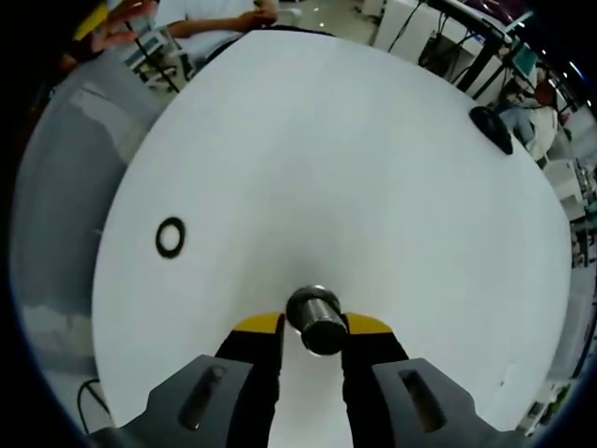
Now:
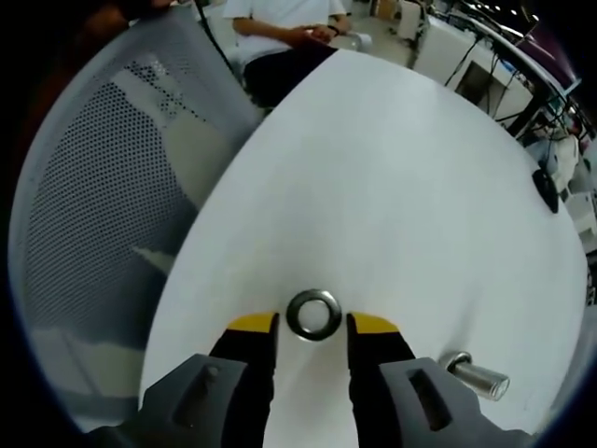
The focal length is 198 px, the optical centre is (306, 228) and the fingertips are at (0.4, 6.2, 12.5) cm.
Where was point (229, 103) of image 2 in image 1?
[134, 98]
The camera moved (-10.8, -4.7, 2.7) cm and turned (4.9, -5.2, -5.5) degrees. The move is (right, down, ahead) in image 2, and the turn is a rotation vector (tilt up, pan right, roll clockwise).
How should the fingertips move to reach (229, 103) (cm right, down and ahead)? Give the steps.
In image 1: (134, 98)
Lens distortion: too large to triangulate
Estimated depth ~ 14.5 cm
Right of the camera ~ -7.1 cm
Down from the camera ~ -11.4 cm
From the fingertips = (right, down, depth) - fingertips = (-7.1, -11.4, 14.5) - (0.4, 6.2, 12.5) = (-7.5, -17.6, 2.0) cm
Is that point where the fingertips would close? no
